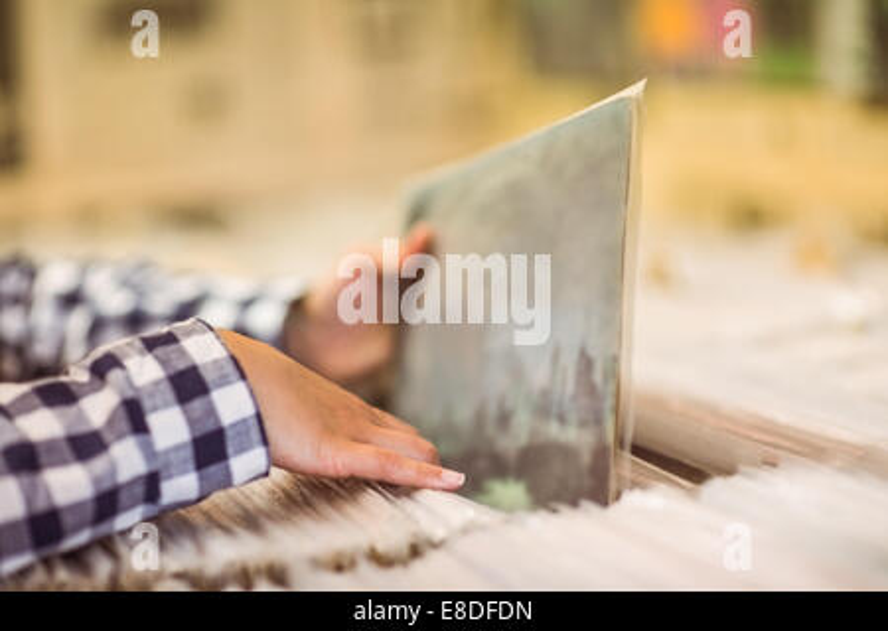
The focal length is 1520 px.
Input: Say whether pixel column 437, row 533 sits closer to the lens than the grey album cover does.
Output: Yes
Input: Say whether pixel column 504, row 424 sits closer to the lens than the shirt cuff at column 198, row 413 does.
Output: No
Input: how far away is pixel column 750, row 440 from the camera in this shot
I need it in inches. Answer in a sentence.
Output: Relative to the camera, pixel column 750, row 440 sits at a depth of 44.0 inches.
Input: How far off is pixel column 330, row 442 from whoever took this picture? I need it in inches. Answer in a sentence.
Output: By my estimate, pixel column 330, row 442 is 41.2 inches from the camera.
